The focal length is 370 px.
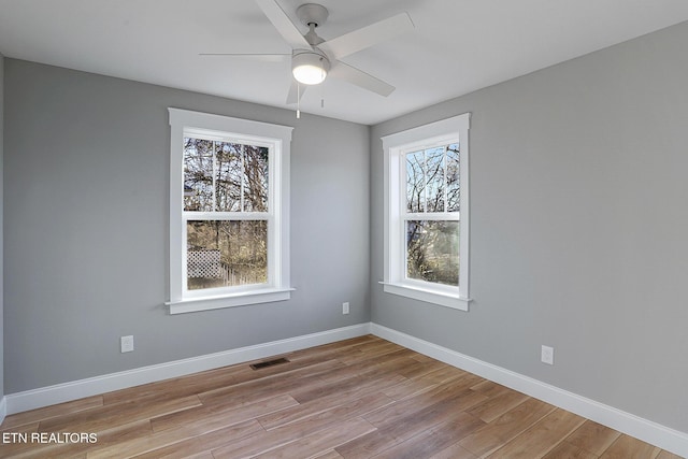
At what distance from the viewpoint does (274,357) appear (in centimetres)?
364

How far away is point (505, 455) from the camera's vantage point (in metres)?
2.13

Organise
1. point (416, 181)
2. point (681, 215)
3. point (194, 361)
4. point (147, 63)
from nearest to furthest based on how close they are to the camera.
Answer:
point (681, 215) < point (147, 63) < point (194, 361) < point (416, 181)

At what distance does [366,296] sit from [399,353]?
2.74 feet

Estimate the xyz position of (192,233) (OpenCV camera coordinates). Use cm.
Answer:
(-136, 4, 337)

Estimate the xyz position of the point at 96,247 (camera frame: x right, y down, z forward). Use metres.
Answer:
(-1.89, 0.14, 2.86)

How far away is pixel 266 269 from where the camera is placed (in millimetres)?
3807

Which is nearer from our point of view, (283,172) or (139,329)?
(139,329)

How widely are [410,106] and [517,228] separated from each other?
1564 mm

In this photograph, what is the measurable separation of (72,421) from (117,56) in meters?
2.46

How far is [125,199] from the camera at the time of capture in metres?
2.96

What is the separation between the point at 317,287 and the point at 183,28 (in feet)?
8.65

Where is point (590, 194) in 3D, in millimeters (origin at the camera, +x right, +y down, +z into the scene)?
(1650, -237, 2502)

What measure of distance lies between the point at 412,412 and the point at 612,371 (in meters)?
1.32

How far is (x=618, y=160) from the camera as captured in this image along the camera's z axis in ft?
7.77

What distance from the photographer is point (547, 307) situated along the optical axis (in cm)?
274

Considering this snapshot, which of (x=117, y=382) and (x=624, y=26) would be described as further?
(x=117, y=382)

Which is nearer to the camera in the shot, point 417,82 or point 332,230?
point 417,82

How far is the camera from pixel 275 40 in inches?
90.9

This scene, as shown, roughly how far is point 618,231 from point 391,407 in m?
1.91

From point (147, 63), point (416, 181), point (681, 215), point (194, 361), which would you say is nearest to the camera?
point (681, 215)

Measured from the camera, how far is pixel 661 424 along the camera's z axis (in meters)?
2.20

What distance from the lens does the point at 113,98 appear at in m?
2.90
